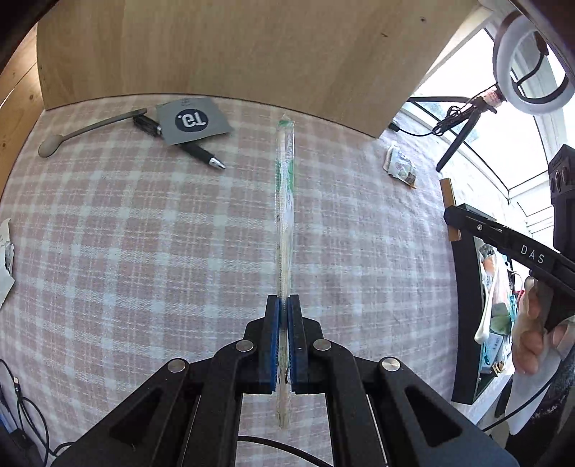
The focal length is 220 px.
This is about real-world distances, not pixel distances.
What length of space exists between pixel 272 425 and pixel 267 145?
24.4 cm

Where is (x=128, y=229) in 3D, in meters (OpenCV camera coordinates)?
(-0.117, -0.011, 0.135)

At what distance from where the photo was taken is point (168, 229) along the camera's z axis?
0.146 metres

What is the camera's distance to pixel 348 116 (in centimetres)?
25.5

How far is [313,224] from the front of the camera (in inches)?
7.34

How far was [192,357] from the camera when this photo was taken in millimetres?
128

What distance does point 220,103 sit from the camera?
19.1 cm

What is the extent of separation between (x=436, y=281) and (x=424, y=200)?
0.362 feet

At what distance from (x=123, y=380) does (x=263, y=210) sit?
17.6 cm

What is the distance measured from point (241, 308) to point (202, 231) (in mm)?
62

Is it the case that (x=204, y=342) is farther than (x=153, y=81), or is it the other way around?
(x=153, y=81)

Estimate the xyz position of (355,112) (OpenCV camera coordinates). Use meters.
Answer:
(0.096, -0.178, 0.248)

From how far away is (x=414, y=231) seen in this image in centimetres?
23.2

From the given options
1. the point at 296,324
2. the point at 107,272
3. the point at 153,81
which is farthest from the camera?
the point at 153,81

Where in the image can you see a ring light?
(528,65)

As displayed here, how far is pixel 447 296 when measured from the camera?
0.230m

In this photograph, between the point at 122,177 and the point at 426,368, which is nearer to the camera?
the point at 122,177

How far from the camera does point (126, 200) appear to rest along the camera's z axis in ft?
0.455
